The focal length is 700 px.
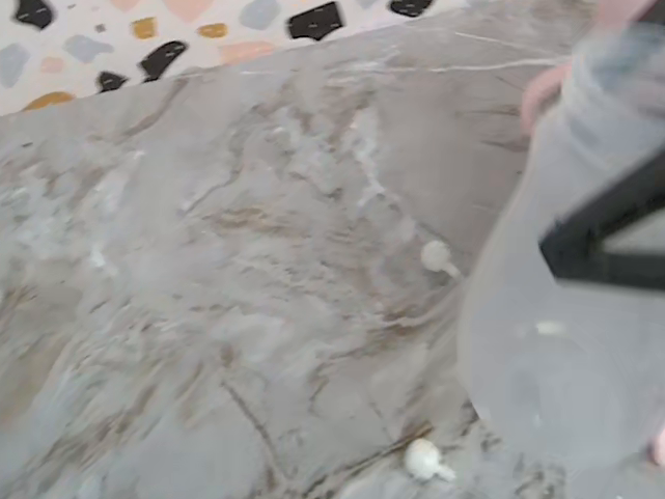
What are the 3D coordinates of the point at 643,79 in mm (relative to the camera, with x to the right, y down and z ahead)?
(87, -44, 186)

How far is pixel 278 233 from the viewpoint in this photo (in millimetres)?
488

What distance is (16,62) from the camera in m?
0.573

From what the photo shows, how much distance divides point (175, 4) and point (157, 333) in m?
0.282

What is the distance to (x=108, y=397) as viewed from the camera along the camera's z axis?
0.423 m

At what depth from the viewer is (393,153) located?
0.529 meters

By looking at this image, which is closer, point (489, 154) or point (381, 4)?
point (489, 154)

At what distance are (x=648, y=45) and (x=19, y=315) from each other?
41.0 cm

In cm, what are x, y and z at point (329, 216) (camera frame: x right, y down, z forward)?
(-0.2, -2.4, 49.5)

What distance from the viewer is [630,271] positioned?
17.1 centimetres

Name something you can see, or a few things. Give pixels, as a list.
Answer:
- clear bottle [581, 362]

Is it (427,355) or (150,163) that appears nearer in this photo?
(427,355)

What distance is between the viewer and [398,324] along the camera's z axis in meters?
0.437

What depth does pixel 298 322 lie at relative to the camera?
44.3 centimetres

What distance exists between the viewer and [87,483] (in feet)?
1.292

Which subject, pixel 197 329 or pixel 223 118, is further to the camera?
pixel 223 118

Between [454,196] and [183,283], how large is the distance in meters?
0.195

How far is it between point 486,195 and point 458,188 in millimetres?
21
